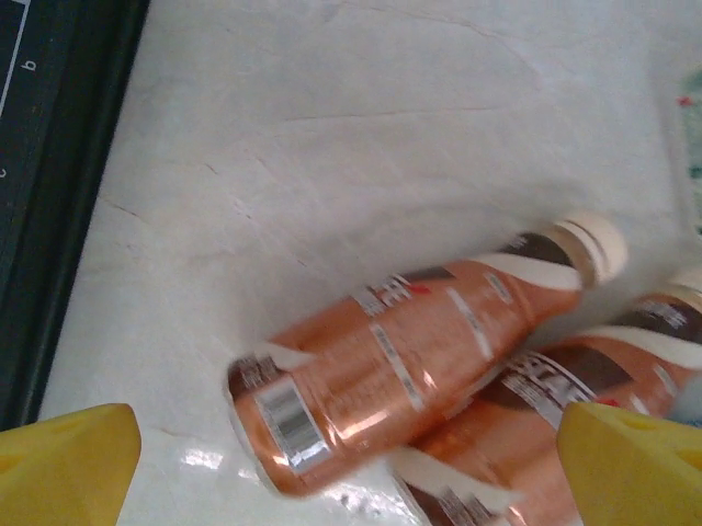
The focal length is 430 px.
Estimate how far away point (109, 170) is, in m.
0.193
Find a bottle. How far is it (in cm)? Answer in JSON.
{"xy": [369, 373], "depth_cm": 14.1}
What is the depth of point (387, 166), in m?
0.197
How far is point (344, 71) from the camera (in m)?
0.194
